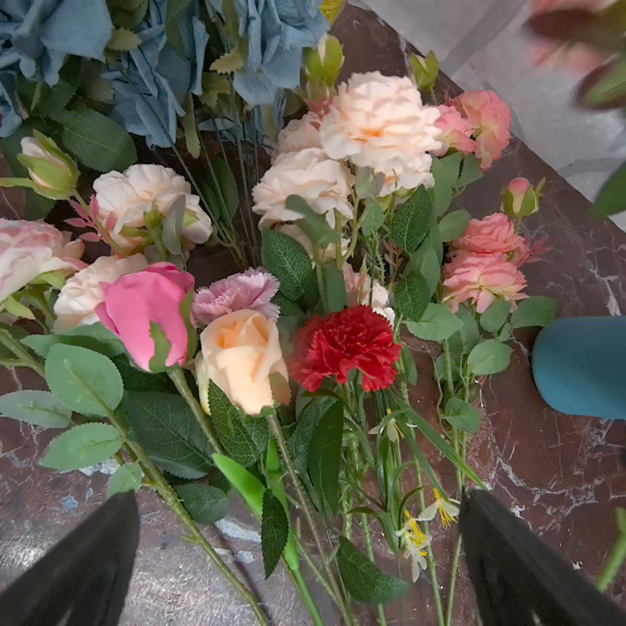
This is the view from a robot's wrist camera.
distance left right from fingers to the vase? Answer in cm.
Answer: 28.0 cm right.
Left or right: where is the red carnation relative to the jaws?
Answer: Right.
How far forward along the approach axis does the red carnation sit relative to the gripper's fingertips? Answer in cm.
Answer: 11.8 cm.
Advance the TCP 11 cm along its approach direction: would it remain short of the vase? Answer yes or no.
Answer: Yes.
